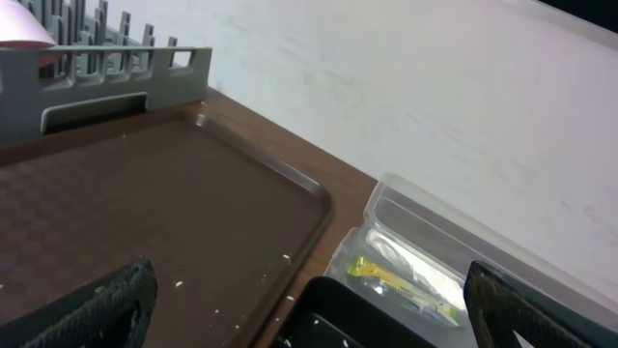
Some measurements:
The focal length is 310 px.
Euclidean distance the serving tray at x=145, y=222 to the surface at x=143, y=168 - 9.0cm
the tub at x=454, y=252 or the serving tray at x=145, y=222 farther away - The tub
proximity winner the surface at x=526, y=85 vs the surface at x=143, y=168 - The surface at x=143, y=168
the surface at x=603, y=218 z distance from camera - 51.2cm
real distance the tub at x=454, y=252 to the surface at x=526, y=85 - 30.7cm
